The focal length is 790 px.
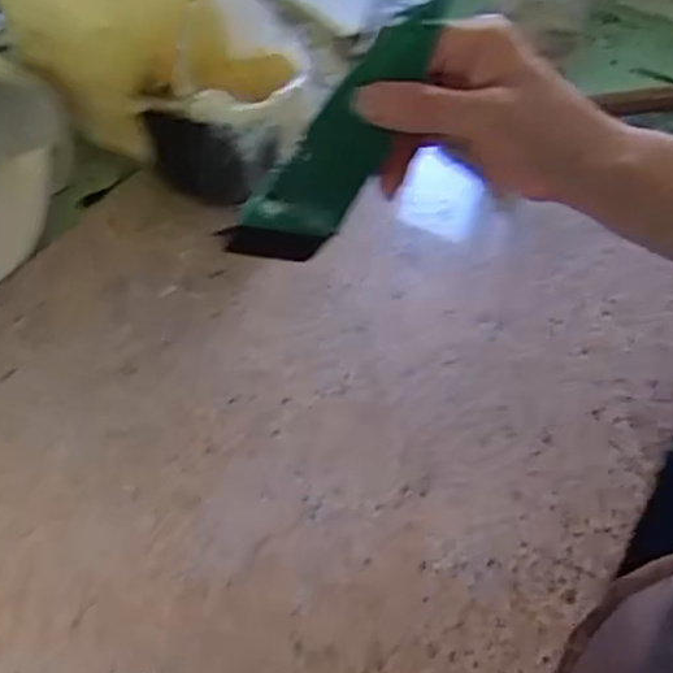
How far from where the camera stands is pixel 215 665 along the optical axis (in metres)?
0.36

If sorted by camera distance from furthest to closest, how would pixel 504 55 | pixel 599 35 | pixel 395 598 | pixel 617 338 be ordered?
pixel 599 35
pixel 617 338
pixel 395 598
pixel 504 55

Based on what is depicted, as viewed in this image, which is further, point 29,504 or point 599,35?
point 599,35

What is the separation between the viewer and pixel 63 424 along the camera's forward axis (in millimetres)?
425

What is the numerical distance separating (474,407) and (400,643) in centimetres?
13.9

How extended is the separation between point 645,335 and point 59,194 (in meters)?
0.41

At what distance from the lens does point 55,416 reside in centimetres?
42.8

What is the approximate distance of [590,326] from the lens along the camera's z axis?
49.2cm

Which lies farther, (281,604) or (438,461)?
(438,461)

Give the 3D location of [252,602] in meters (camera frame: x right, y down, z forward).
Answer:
(-0.041, 0.127, 0.373)

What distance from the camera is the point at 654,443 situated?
0.44m

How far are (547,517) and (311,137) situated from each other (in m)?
0.22

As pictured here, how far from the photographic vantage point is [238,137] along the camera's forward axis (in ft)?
1.63

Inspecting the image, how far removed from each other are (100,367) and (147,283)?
0.07m

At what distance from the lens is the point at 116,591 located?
37.1cm

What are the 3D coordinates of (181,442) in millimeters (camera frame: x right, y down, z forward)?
(-85, 58, 424)

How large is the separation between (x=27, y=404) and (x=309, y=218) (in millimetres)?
199

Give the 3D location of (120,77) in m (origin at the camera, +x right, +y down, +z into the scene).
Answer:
(-0.142, -0.169, 0.505)

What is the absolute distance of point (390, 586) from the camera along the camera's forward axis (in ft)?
1.26

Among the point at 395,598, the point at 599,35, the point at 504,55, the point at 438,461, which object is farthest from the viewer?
the point at 599,35

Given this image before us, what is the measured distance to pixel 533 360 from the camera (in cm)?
47.3

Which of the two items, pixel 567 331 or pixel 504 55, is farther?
pixel 567 331

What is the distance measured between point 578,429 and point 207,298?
22.9 cm
